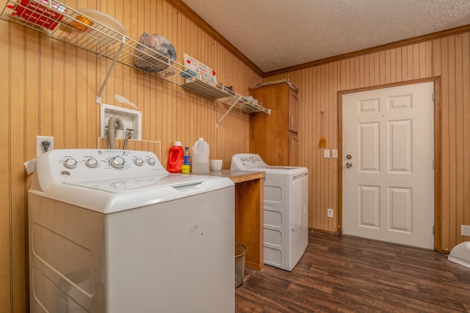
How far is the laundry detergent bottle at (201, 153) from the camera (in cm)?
175.4
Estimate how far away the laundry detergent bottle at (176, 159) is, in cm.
167.9
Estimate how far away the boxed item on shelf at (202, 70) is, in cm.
199.0
